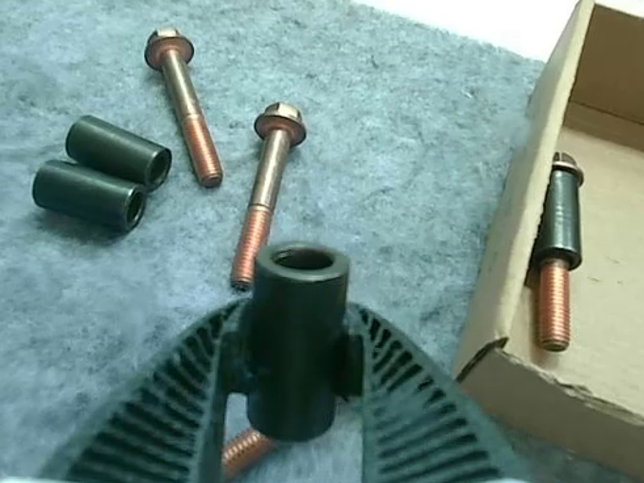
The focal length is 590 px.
Operator: What width must the gripper clear to close on the black sleeve @ (302, 282), in cm?
Robot: Probably around 1.9 centimeters.
Operator: Let me know the depth of the black sleeve @ (302, 282). Give it in cm.
Robot: It's roughly 11.1 centimeters from the lens.
Operator: What's the end-to-end length of the black sleeve @ (302, 282), in cm?
Robot: Around 3.9 centimeters long.
